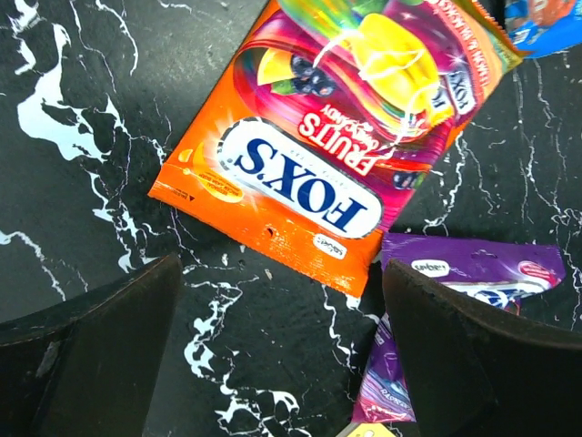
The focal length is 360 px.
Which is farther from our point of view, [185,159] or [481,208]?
[481,208]

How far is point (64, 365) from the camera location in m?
0.072

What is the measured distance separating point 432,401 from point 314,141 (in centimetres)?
12.1

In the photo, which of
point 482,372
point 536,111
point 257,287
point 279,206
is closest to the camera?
point 482,372

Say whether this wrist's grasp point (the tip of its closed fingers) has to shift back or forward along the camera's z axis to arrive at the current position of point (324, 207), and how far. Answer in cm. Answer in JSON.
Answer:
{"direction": "forward", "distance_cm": 4.6}

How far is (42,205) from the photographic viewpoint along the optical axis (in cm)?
16.8

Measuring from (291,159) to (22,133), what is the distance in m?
0.123

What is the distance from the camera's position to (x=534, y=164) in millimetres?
253

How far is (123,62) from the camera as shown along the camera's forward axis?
161 millimetres

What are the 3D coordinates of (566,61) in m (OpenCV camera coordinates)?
(0.187, -0.106, 0.234)

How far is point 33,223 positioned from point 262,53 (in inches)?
5.32

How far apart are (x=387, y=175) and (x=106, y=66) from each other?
146 millimetres

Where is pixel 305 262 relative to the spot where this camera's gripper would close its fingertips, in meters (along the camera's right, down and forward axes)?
(0.014, 0.005, 0.058)

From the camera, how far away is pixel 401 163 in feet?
0.622

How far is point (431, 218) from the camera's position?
240 mm

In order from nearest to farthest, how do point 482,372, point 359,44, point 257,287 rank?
point 482,372
point 359,44
point 257,287

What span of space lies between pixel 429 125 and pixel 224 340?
172mm

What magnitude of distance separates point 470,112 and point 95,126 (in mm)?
191

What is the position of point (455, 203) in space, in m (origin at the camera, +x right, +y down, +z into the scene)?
(0.117, -0.012, 0.242)

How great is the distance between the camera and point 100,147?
0.552 ft

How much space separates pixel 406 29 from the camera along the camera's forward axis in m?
0.166

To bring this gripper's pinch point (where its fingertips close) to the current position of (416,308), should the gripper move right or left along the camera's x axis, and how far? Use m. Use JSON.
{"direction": "right", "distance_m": 0.043}

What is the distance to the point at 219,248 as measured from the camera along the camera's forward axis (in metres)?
0.202

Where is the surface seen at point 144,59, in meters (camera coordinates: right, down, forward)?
(-0.064, -0.074, 0.163)

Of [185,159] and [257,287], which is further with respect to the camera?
[257,287]

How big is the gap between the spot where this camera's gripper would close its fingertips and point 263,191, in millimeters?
52

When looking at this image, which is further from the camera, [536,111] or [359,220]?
[536,111]
